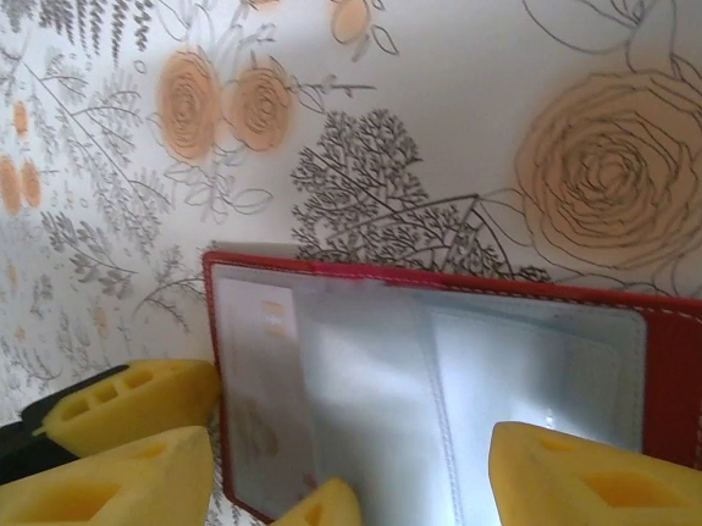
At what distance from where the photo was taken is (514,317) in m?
0.110

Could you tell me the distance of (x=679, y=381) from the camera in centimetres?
9.1

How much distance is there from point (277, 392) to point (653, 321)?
119 millimetres

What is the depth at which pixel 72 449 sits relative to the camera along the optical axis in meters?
0.151

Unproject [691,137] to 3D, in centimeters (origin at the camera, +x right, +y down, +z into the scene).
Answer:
(6.2, -2.3, 8.7)

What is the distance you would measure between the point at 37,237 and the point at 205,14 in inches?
8.36

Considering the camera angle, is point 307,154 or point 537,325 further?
point 307,154

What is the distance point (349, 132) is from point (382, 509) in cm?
11.2

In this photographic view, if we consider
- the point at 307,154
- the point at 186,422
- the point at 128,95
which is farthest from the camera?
the point at 128,95

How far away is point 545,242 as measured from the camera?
0.106 meters

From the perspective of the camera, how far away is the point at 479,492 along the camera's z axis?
0.121 metres

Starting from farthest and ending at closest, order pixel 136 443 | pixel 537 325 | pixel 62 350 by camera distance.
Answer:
pixel 62 350, pixel 537 325, pixel 136 443

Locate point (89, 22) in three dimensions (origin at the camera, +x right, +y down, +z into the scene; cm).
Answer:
(-11.9, -11.0, 21.4)

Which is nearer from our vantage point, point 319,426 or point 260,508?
point 319,426

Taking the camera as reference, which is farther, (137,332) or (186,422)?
(137,332)

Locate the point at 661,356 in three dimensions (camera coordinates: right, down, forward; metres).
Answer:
(0.060, 0.018, 0.092)

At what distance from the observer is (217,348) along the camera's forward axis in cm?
18.9

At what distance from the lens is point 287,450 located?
0.560 ft

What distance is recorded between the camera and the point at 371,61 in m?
0.126

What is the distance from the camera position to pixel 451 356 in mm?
121

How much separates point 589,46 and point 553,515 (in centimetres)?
8.5

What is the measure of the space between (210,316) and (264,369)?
0.034m

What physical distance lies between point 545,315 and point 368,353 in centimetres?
5.2
